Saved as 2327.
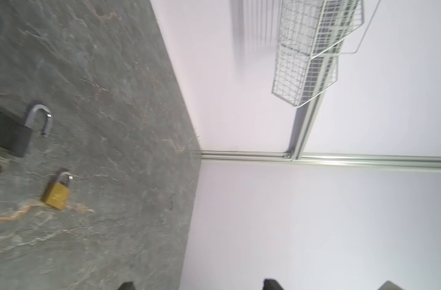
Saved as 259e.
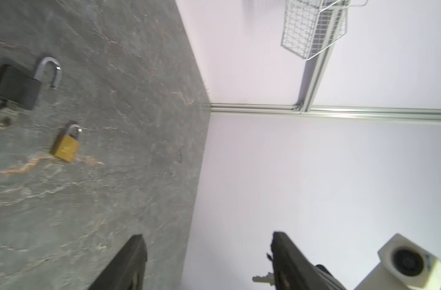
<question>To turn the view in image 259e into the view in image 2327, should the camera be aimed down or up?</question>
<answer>up</answer>
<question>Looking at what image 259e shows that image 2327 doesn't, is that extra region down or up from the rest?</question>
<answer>down</answer>
